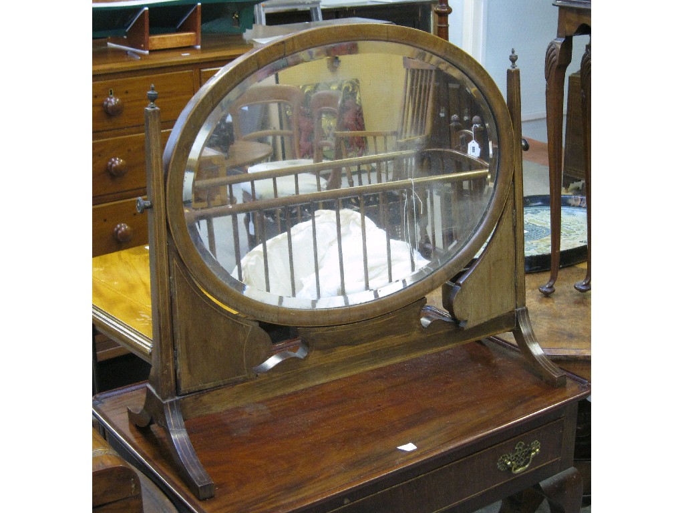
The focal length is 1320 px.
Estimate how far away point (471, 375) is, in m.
2.244
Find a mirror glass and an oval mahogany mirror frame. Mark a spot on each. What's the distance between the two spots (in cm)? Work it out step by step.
Mirror glass: pixel (341, 175), depth ≈ 200.7 cm
Oval mahogany mirror frame: pixel (253, 67), depth ≈ 183.9 cm
Difference across the image ≈ 18.6 cm
Depth difference = 200.7 - 183.9 = 16.8 cm
Total distance = sqrt(difference across the image^2 + depth difference^2) = sqrt(18.6^2 + 16.8^2) = 25.1 cm
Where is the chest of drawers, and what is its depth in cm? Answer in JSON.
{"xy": [129, 124], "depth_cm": 335.5}
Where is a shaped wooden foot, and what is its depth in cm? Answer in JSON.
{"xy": [175, 441], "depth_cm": 192.1}
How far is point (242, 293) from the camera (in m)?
1.951
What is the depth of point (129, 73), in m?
3.317
